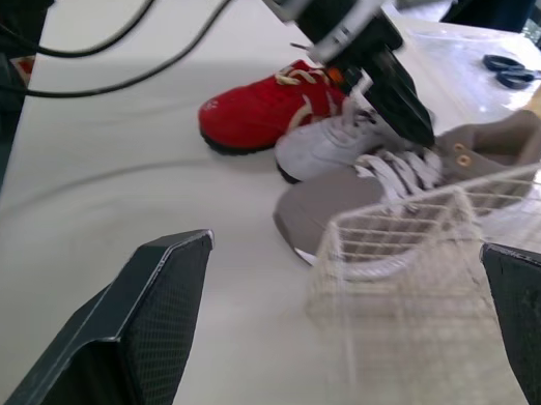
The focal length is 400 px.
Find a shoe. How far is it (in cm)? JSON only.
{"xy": [243, 120], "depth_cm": 37.8}
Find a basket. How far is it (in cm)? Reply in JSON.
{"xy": [401, 309], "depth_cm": 30.0}
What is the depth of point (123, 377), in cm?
6.1
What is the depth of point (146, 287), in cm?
6.7
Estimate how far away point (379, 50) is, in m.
0.298
